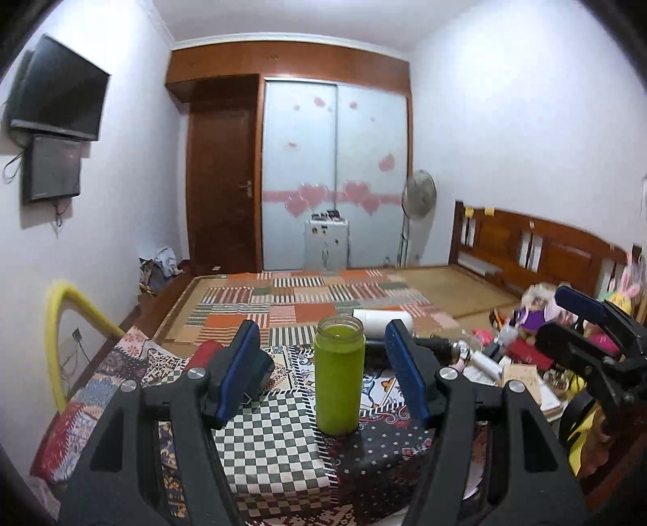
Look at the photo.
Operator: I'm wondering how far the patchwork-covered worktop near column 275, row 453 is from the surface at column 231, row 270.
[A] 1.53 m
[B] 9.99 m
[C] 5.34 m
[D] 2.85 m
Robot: [D]
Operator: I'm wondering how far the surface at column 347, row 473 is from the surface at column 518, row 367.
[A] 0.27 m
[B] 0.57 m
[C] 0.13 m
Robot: [B]
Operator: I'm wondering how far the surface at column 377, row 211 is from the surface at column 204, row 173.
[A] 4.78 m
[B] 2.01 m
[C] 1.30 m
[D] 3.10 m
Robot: [B]
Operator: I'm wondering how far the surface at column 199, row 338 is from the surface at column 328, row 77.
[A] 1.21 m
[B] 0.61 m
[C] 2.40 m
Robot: [C]
